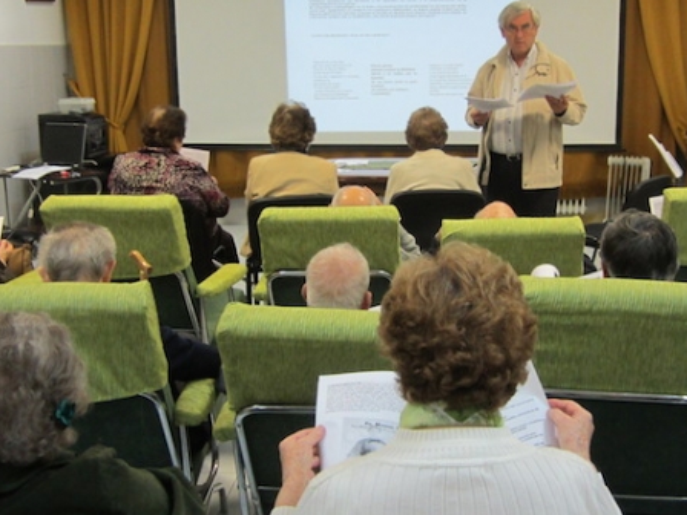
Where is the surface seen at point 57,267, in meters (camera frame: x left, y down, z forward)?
(0.75, 0.03, 2.39)

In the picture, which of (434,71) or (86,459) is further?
(434,71)

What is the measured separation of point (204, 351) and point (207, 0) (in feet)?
16.4

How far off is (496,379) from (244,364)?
0.77 metres

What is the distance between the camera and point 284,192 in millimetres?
4031

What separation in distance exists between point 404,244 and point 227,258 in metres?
1.14

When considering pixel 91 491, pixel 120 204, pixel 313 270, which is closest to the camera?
pixel 91 491

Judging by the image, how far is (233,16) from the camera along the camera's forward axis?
22.3 ft

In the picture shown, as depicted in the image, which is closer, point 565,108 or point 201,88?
point 565,108

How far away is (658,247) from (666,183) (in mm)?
2783

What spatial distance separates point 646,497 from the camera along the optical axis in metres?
1.97

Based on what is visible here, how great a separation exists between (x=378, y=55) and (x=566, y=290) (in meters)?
5.17

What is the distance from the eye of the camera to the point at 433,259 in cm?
126

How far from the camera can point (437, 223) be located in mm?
3787

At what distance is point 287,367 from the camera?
1.79 metres

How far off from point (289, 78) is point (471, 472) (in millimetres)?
6030

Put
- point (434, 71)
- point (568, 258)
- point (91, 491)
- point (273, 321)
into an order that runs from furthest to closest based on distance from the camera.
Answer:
point (434, 71)
point (568, 258)
point (273, 321)
point (91, 491)

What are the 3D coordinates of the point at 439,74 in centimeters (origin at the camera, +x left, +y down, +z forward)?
(-73, -140, 665)

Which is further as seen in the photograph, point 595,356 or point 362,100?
point 362,100

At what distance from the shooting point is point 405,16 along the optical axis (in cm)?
656

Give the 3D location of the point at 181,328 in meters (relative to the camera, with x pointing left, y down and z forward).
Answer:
(0.63, 0.28, 3.50)

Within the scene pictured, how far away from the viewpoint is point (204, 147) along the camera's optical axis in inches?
278

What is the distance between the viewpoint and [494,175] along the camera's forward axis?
469 cm
